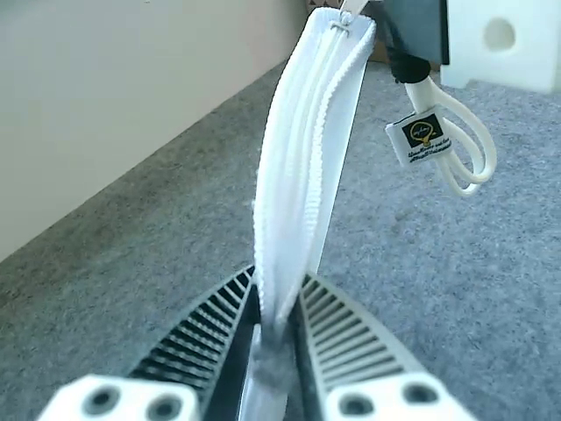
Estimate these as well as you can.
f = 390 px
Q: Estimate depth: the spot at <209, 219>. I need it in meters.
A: Depth: 0.505 meters.
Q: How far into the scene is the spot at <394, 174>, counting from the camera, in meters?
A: 0.487 meters.
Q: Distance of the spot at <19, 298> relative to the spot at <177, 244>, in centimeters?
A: Roughly 19.8 centimeters in a straight line.
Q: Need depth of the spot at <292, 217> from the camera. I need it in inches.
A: The depth is 5.3 inches.
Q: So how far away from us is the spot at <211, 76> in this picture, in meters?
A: The spot at <211, 76> sits about 0.689 meters away.
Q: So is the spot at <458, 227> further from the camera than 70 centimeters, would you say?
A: no
